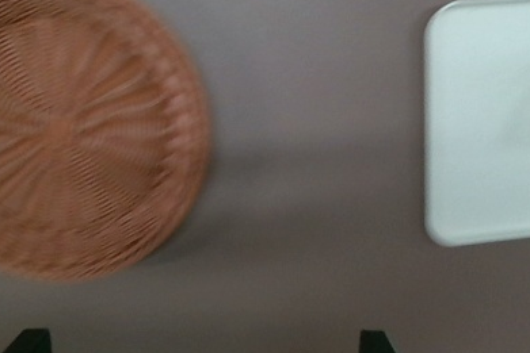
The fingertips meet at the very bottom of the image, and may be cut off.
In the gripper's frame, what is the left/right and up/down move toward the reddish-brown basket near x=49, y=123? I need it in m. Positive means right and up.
-0.188, 0.038

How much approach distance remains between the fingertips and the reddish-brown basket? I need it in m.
0.381

